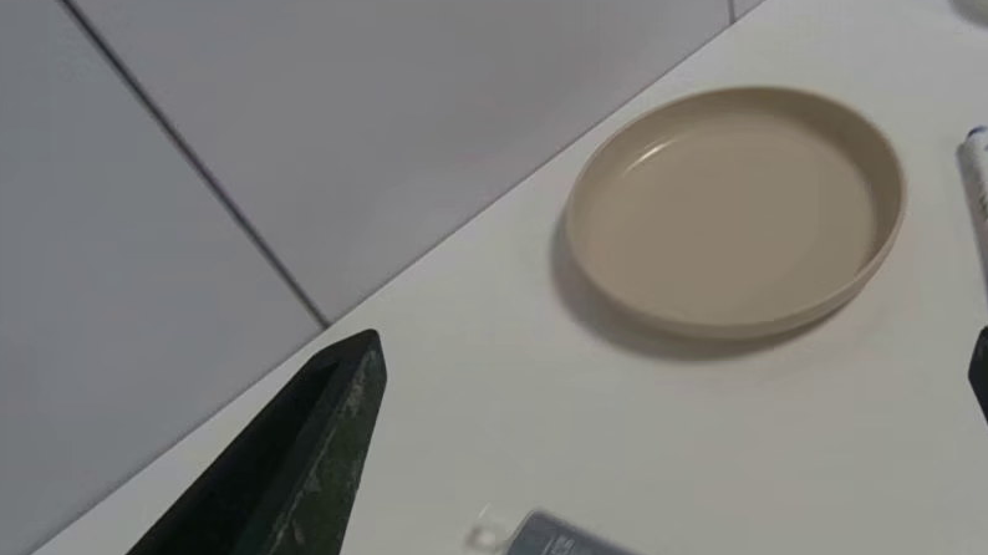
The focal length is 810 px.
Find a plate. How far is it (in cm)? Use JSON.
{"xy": [733, 213], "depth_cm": 53.5}
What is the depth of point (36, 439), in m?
0.463
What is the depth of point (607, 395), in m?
0.482
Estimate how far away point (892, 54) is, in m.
0.595
